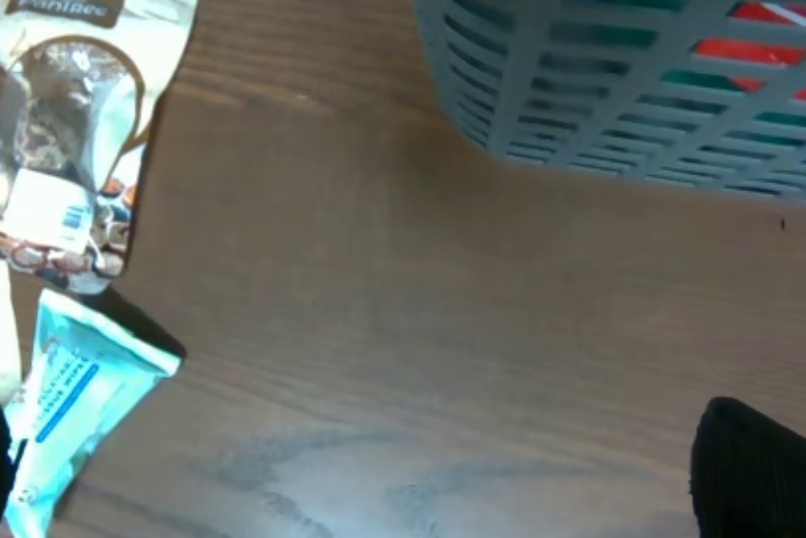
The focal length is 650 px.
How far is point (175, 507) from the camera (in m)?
0.37
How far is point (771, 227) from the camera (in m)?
0.35
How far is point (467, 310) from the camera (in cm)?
36.7
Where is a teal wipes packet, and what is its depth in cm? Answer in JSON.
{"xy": [98, 370], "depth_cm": 35.2}
